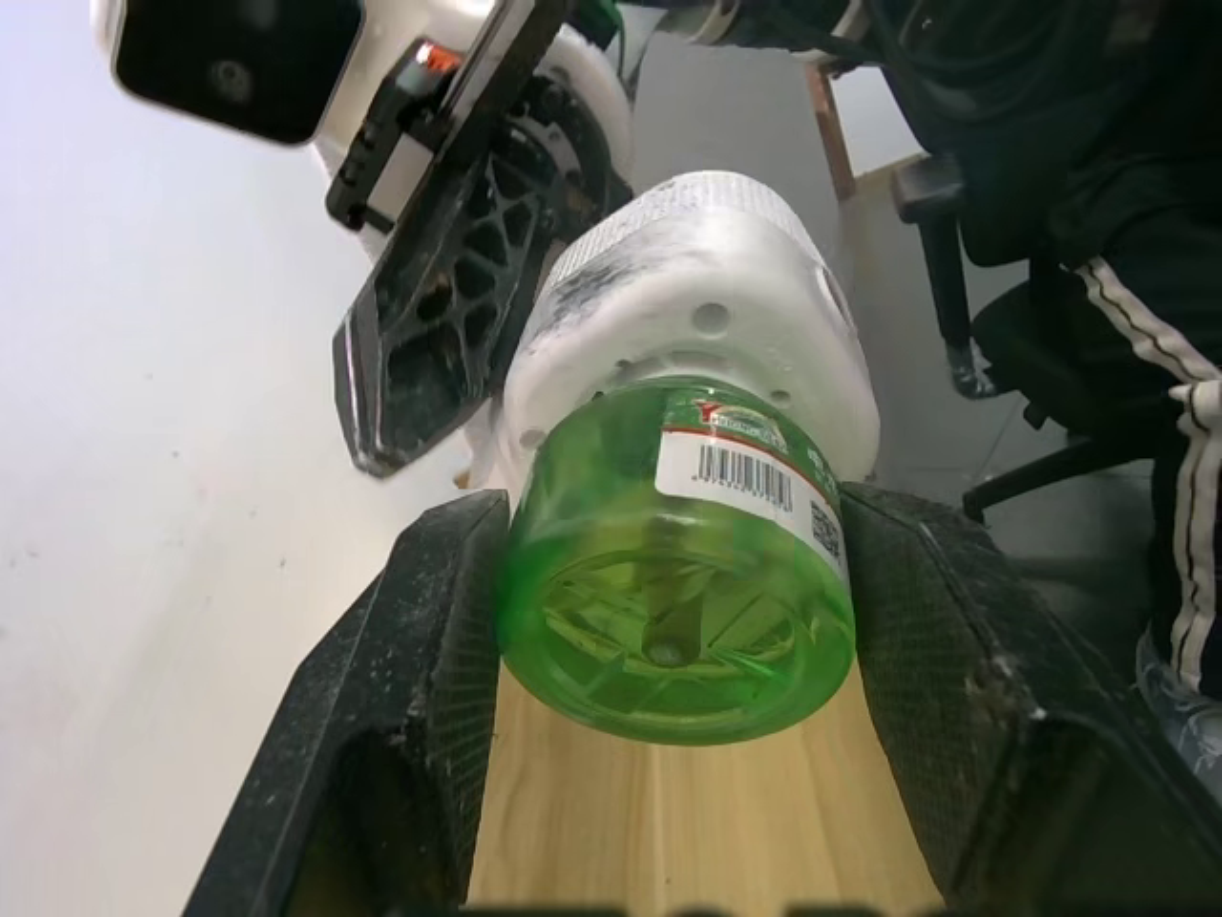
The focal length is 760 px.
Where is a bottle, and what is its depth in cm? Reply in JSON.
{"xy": [673, 575], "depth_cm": 8.1}
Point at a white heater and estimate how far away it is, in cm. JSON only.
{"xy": [709, 318], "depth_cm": 10.2}
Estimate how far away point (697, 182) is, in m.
0.121
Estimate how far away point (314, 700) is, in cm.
6.2
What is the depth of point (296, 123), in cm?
15.6
